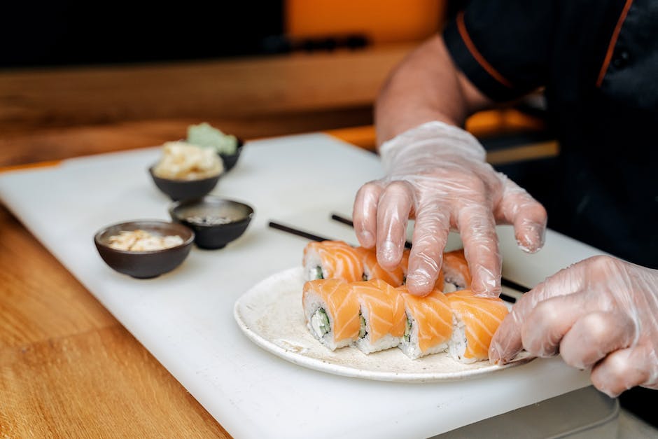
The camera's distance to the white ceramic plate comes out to 83.8 centimeters.
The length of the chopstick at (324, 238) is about 23.8 centimeters.
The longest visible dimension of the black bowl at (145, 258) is 7.7 centimeters.
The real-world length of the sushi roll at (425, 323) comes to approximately 4.9 centimeters.
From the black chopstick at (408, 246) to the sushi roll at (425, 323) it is 19.1 centimeters.
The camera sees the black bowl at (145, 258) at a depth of 93.5 centimeters.
